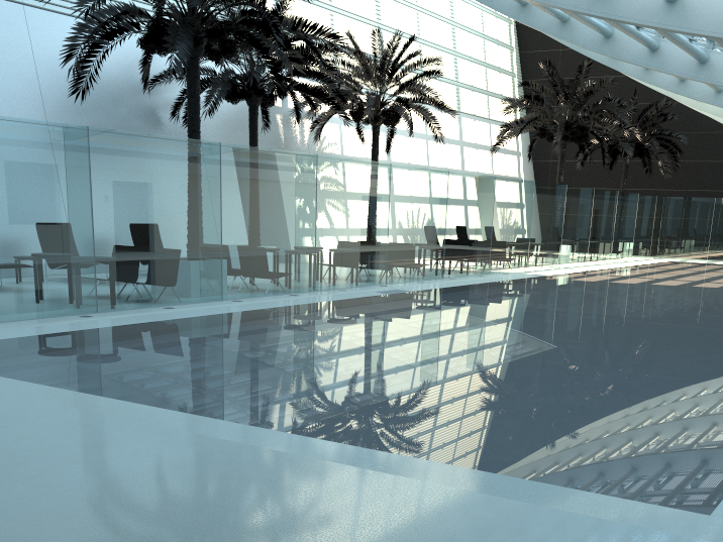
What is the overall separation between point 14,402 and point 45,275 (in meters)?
5.73

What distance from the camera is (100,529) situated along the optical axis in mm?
4389

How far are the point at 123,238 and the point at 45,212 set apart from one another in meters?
1.45

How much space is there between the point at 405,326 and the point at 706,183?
31520mm

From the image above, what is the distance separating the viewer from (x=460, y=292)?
1990 centimetres

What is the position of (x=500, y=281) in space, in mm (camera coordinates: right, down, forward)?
(3661, 279, 23718)

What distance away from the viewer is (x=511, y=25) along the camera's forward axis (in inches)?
1778

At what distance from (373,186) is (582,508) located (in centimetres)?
1525

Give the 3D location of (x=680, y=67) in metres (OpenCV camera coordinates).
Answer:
(5.93, -3.69, 17.59)

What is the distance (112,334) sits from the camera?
11657 mm

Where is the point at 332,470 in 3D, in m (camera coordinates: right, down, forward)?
(-0.19, 1.27, 5.58)

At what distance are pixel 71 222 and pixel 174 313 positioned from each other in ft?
6.67

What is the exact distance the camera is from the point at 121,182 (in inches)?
546

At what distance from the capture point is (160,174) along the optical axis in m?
14.5

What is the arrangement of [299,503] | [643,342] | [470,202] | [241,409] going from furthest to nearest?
[470,202] → [643,342] → [241,409] → [299,503]

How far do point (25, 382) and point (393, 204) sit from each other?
43.3 feet

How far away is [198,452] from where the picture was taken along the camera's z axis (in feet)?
19.4

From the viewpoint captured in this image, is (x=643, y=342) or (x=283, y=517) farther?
(x=643, y=342)

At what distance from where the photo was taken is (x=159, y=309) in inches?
563

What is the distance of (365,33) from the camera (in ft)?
109

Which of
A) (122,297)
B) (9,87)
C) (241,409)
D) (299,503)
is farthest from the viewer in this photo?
(9,87)

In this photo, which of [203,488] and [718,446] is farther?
[718,446]

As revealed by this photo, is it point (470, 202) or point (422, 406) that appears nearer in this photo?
point (422, 406)
